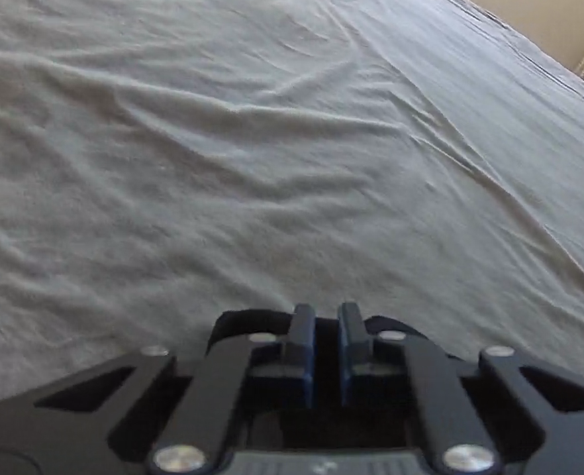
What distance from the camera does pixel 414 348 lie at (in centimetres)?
10.4

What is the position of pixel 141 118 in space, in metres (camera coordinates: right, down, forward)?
(-0.089, -0.068, 0.275)

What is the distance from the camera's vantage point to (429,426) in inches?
2.78

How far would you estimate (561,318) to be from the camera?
0.323 meters

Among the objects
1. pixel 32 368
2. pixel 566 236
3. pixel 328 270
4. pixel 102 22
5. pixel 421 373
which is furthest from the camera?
pixel 566 236

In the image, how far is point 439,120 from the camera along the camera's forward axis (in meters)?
0.462

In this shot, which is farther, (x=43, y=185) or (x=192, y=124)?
(x=192, y=124)

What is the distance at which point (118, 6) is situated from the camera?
0.362 m

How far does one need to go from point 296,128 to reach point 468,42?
617mm

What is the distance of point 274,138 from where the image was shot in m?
0.325

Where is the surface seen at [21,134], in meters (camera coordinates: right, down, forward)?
(-0.145, -0.052, 0.232)

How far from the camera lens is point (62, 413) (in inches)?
2.72

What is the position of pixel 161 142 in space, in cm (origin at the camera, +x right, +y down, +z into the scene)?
(-7.5, -5.3, 27.5)

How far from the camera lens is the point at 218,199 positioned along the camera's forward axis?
0.871 ft

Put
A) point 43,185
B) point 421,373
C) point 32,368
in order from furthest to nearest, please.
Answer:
point 43,185 > point 32,368 > point 421,373

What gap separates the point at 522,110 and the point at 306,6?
346mm

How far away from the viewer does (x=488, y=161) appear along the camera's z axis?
460 mm

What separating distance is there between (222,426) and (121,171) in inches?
8.02

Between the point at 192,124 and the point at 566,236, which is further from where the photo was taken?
the point at 566,236

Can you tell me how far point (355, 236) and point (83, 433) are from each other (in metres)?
0.237

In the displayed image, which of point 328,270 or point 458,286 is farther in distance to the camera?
point 458,286

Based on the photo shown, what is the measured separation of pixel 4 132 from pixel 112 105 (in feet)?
0.227
